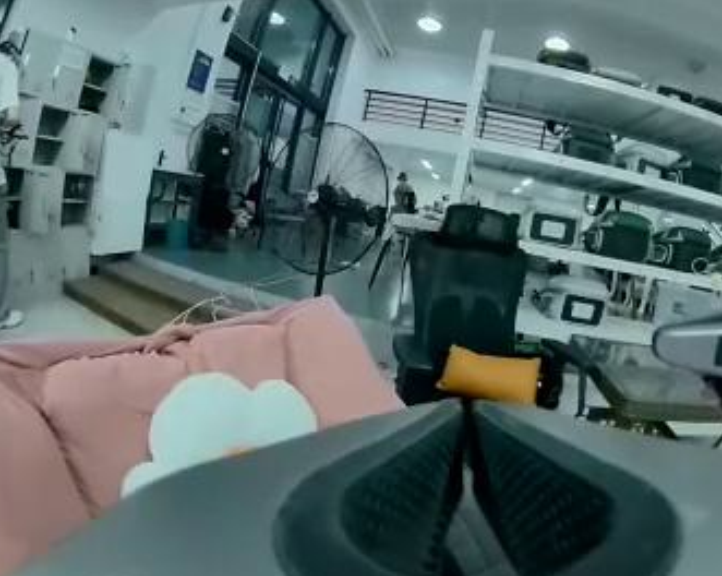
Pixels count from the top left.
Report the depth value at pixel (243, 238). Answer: 4.59 m
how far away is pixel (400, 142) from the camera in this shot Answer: 6.59 m
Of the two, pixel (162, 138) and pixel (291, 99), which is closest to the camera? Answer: pixel (162, 138)
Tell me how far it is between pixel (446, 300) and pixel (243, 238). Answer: 3.92 m
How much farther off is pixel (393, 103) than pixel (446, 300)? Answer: 5.13 m
